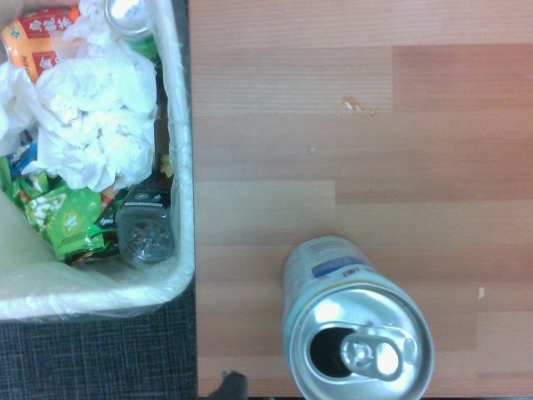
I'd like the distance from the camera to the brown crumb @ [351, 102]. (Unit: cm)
33.1 cm.
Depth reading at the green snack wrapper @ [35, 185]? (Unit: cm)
50.2 cm.
